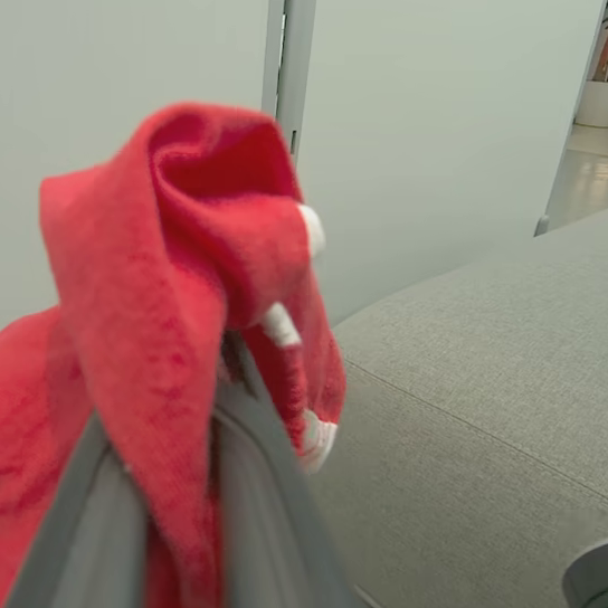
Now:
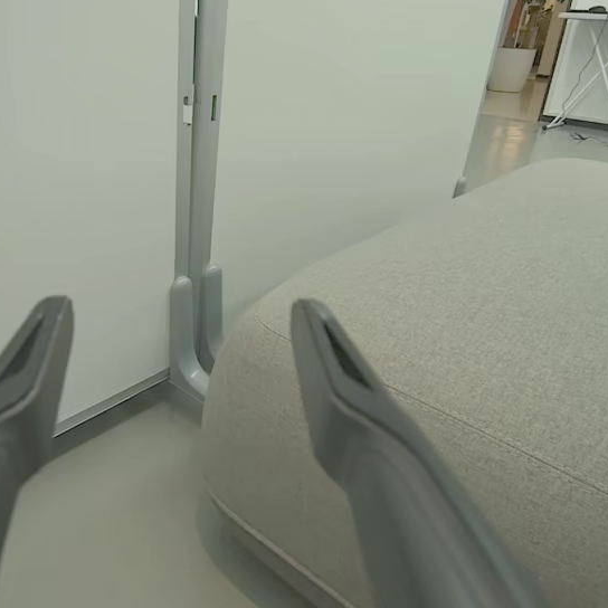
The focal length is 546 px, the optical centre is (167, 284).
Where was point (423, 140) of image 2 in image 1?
[503, 176]
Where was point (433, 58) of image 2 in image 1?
[516, 95]
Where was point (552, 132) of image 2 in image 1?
out of view
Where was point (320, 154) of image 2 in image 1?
[396, 188]
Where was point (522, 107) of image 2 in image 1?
out of view
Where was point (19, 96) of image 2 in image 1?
[116, 130]
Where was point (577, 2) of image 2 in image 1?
out of view
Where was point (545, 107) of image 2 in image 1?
out of view
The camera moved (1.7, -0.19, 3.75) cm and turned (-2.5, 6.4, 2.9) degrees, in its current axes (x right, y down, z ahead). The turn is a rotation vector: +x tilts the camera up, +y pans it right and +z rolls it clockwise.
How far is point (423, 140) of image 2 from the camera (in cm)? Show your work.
Same point in image 1: (503, 176)
Lens distortion: small
Without the rotation = (503, 176) rotated by (2.5, -6.4, -2.9) degrees = (421, 143)
Parallax in y = 143 - 140 = 3 px, too small to triangulate
Depth ≈ 121.6 cm
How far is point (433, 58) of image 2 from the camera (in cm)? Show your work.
Same point in image 1: (516, 95)
Lens distortion: small
Without the rotation = (516, 95) rotated by (2.5, -6.4, -2.9) degrees = (430, 65)
Parallax in y = 65 - 58 = 7 px, too small to triangulate
Depth ≈ 112.3 cm
